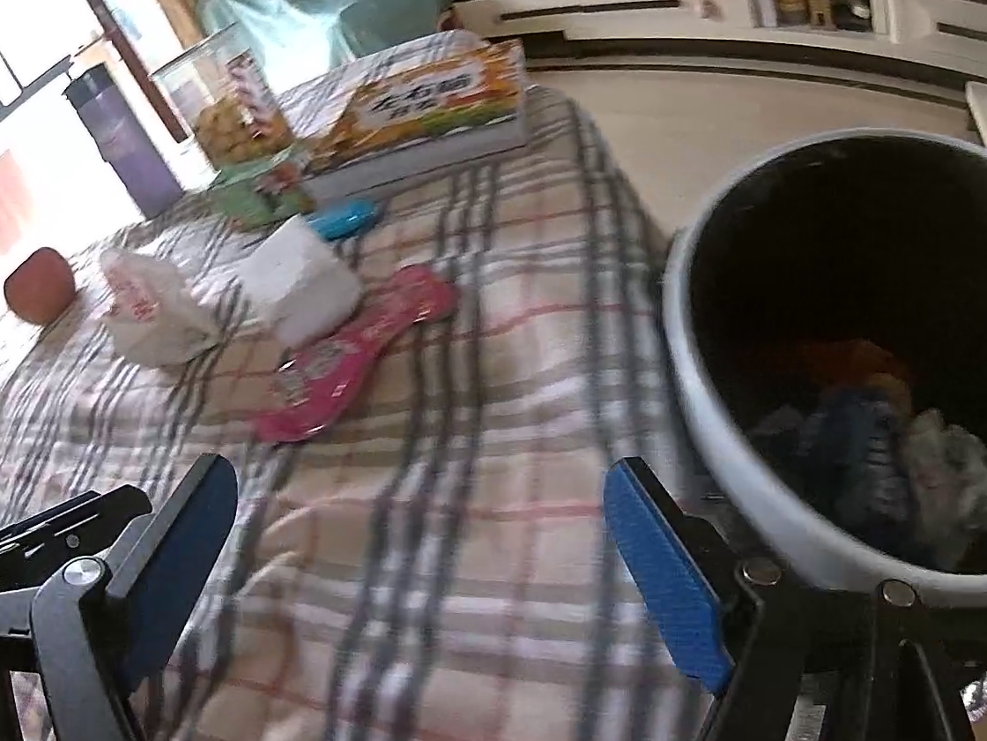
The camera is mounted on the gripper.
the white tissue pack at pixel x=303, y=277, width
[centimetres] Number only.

4.8

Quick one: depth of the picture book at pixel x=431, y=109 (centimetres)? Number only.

37.3

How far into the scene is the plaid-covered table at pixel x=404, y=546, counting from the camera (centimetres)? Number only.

16.5

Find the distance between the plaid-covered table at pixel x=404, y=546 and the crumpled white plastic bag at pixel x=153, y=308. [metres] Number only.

0.211

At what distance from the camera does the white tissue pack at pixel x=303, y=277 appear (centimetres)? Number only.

24.8

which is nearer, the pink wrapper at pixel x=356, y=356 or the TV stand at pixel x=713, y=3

pink wrapper

